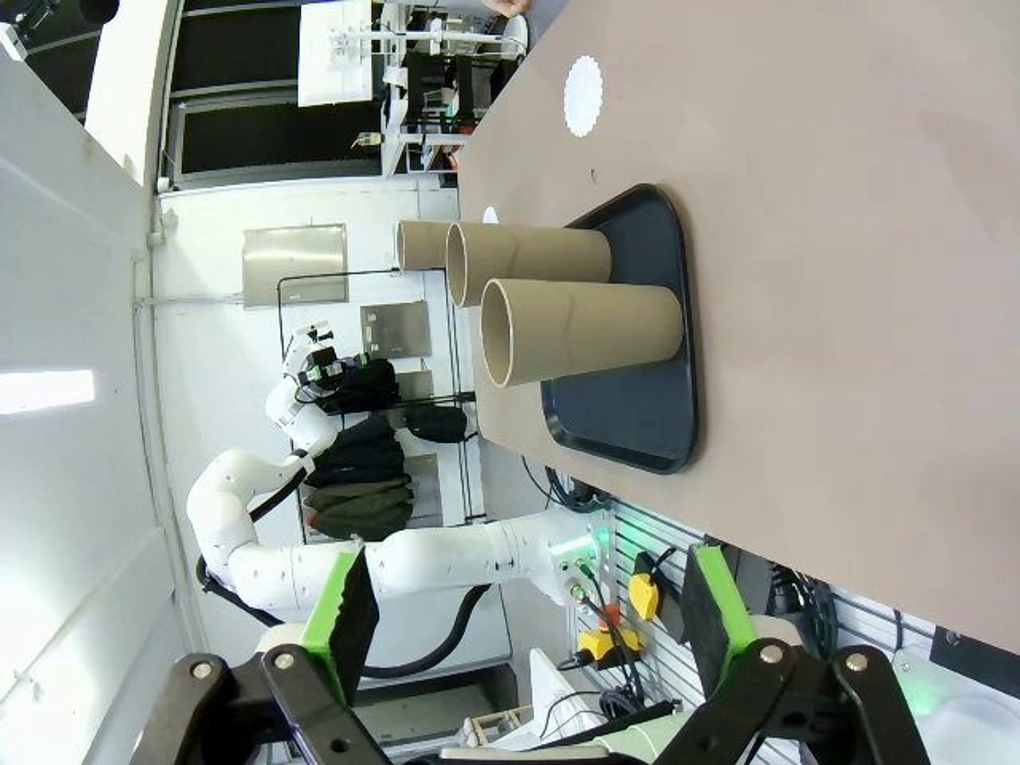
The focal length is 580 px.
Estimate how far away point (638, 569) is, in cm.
85.5
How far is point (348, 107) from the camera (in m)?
3.963
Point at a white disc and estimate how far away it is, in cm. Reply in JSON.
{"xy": [584, 93], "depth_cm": 58.8}
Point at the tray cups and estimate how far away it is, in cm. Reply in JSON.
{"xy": [580, 332], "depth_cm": 44.0}
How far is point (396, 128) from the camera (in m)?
2.963
